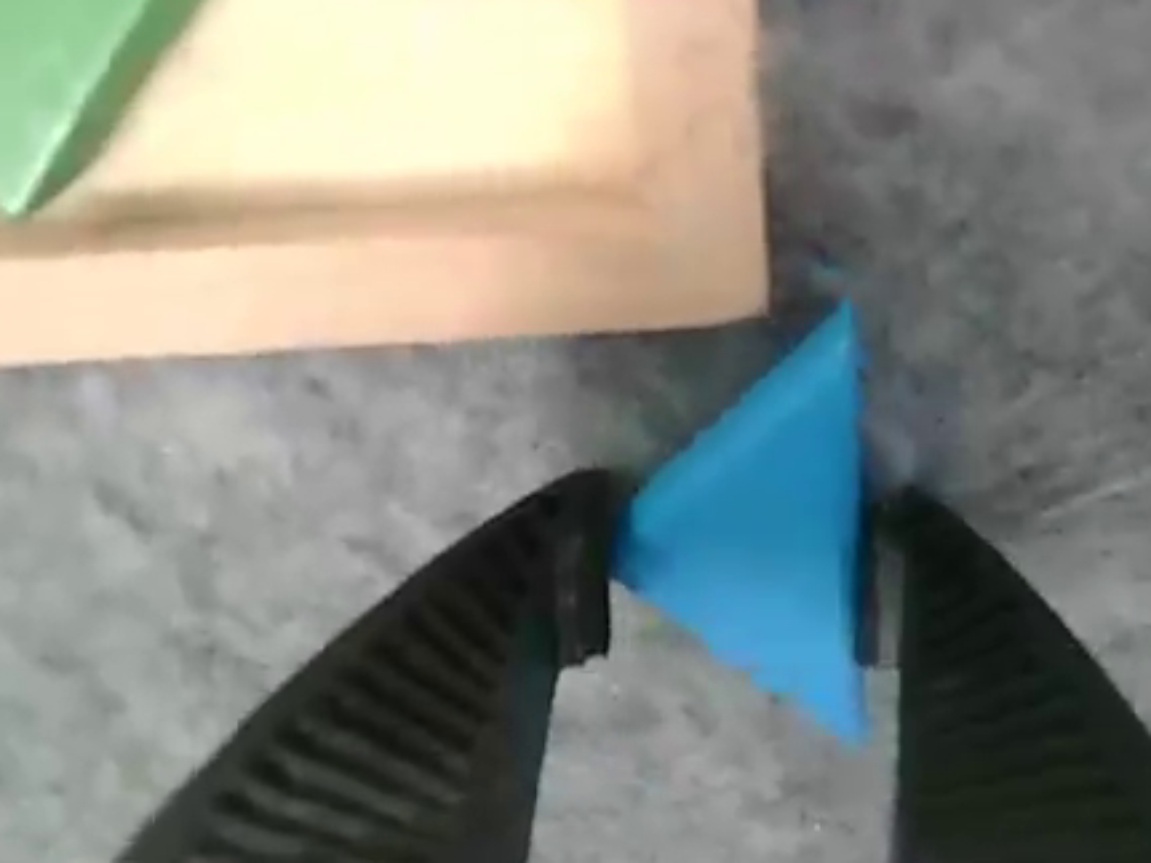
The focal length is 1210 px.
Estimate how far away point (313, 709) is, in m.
0.093
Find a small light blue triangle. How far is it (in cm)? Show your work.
Position in the image: (765, 490)
Endpoints: (620, 521), (861, 521)
Span in pixels = 861 - 620 = 241 px
Actual span: about 2.4 cm
Distance from the camera = focal length * actual span / span in pixels = 1210 * 2.4 / 241 = 12.0 cm
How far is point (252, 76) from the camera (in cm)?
11.8
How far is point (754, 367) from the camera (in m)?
0.122
